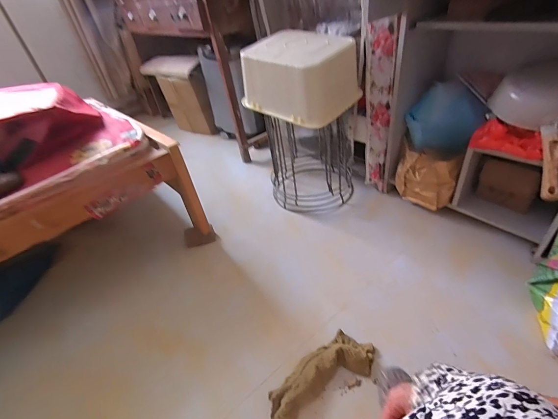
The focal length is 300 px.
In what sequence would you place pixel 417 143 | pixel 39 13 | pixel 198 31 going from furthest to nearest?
1. pixel 39 13
2. pixel 198 31
3. pixel 417 143

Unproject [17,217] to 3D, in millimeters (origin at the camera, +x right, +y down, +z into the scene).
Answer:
(-657, 19, 749)

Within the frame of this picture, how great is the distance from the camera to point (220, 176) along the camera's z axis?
4.803 feet

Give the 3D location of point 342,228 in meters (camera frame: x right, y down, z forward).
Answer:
(0.225, 0.069, 1.063)

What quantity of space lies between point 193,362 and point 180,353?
0.05 m

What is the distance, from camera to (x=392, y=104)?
3.320ft

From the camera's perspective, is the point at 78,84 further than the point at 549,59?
Yes

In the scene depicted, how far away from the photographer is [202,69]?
161.1 cm

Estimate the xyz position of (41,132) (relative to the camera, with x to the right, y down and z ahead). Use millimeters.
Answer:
(-730, -237, 915)

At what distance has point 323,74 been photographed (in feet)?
2.82

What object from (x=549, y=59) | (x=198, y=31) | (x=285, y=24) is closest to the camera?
(x=549, y=59)

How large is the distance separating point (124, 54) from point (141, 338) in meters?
2.01

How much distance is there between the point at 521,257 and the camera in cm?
86.8

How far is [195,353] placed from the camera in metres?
0.82

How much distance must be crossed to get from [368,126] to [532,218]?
0.57 metres

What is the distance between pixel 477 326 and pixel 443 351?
0.364 feet

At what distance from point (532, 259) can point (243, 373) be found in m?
0.86

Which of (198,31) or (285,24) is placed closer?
(285,24)

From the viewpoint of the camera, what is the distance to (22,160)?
84.0cm

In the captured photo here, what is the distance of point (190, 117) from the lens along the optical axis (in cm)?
186.1

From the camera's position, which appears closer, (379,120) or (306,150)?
(379,120)

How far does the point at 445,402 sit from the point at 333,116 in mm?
836

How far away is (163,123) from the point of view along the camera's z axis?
7.152ft
